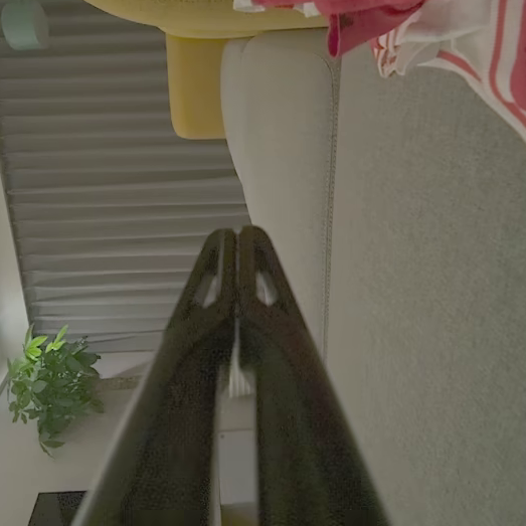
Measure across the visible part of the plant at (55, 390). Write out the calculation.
Physical size ≈ 60.8 cm
Edges: (9, 394), (95, 387)
Apparent size = √((95 − 9)² + (394 − 387)²) = 86 px
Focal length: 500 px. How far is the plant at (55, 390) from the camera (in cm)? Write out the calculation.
Depth = focal length × physical size / apparent size = 500 × 60.8 / 86 = 353.5 cm
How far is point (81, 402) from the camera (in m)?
3.57
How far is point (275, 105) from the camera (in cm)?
88.2
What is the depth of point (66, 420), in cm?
356.1
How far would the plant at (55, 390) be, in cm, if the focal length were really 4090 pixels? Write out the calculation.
Depth = focal length × physical size / apparent size = 4090 × 60.8 / 86 = 2891.5 cm
